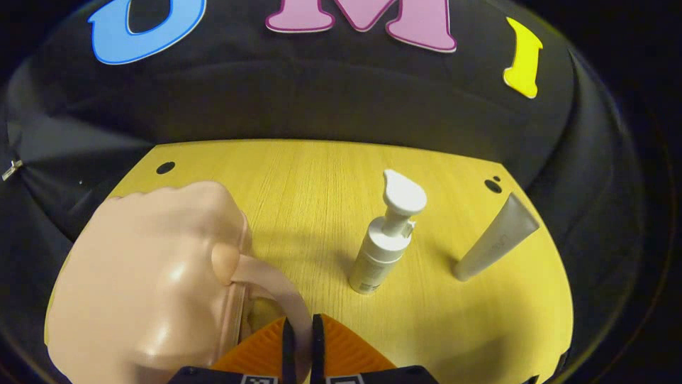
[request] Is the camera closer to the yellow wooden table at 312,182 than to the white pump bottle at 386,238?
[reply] No
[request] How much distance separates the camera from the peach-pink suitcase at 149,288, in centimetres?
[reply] 8.7 cm
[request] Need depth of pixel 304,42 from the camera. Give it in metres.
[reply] 0.335 m
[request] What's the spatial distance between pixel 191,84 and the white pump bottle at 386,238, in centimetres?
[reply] 50.7 cm
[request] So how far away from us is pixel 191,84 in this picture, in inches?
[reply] 14.5 in
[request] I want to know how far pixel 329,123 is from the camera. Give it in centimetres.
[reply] 49.9 cm
